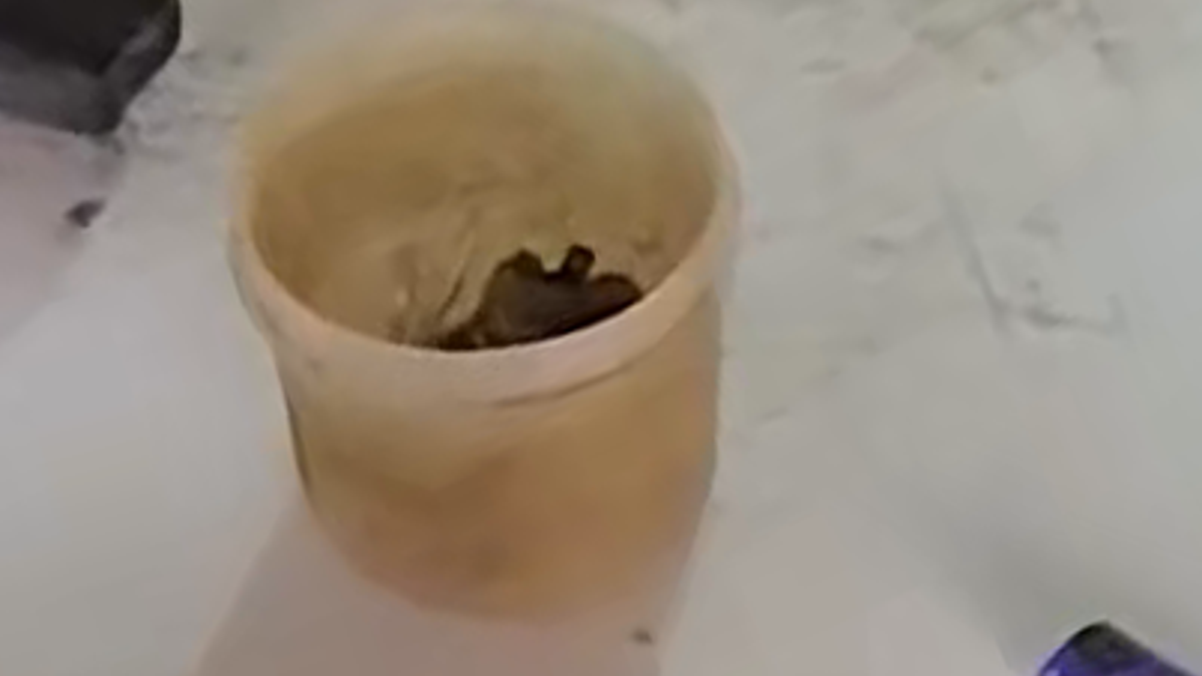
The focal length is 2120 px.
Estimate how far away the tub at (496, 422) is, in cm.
43.6
